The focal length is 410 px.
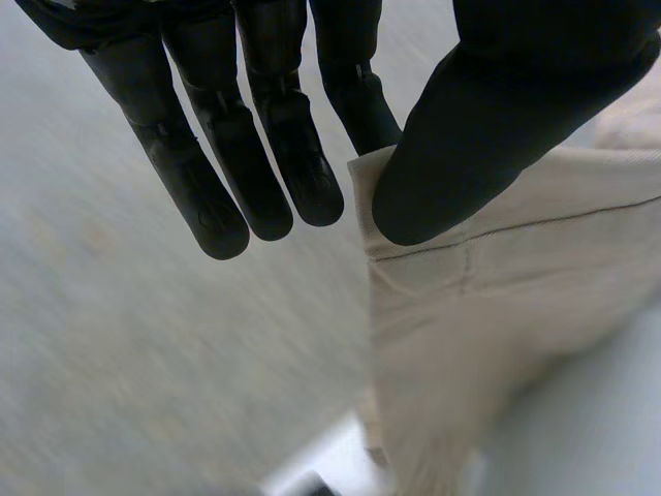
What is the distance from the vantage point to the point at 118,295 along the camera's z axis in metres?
0.532

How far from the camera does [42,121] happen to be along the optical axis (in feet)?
1.726

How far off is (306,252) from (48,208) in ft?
1.132

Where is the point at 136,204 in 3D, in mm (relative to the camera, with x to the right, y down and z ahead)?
(-265, -65, 549)

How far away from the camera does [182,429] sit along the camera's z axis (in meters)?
0.537

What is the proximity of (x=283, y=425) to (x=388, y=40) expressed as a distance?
0.639m

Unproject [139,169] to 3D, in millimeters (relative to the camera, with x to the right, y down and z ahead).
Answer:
(-263, -112, 554)

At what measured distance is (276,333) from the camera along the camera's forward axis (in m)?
0.585

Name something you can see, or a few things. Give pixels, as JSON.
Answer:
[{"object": "cloth", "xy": [497, 310]}]

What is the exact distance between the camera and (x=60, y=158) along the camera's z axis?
20.77 inches

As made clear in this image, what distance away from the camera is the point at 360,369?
616 mm

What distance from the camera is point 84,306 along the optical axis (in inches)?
20.43

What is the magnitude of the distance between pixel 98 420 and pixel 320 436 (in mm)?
292

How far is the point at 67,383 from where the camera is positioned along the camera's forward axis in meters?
0.505

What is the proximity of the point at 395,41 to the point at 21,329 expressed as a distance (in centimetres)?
69.9
